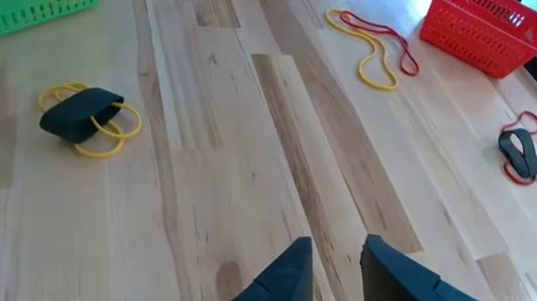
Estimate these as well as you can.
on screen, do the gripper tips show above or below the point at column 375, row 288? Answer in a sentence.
The gripper tips appear above the point at column 375, row 288 in the frame.
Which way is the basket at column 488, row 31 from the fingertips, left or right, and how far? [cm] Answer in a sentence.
The side-to-side move that centers the gripper on the basket at column 488, row 31 is 20.2 centimetres right.
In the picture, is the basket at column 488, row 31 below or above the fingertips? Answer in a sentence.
In the picture, the basket at column 488, row 31 is above the fingertips.
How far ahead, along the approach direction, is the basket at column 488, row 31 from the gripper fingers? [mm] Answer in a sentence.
Ignoring sideways offset, the basket at column 488, row 31 is ahead of the fingertips along the tool axis by 354 millimetres.
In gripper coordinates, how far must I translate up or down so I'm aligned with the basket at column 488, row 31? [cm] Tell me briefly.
You'd move 9.1 centimetres up.
